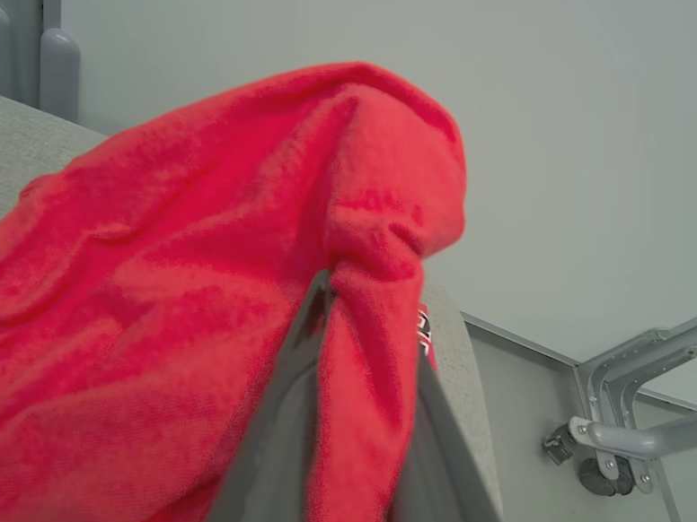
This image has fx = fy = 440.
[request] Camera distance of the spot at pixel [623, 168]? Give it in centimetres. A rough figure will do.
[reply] Approximately 56 cm.
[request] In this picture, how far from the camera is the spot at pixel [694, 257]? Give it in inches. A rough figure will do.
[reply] Approximately 26 in.
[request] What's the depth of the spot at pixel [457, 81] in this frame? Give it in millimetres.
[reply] Approximately 488 mm.
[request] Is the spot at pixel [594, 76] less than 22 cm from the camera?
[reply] No.
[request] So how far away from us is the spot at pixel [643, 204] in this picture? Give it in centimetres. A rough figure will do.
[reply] Approximately 60 cm.
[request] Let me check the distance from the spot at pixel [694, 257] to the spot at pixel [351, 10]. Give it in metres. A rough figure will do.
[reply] Approximately 0.62 m.
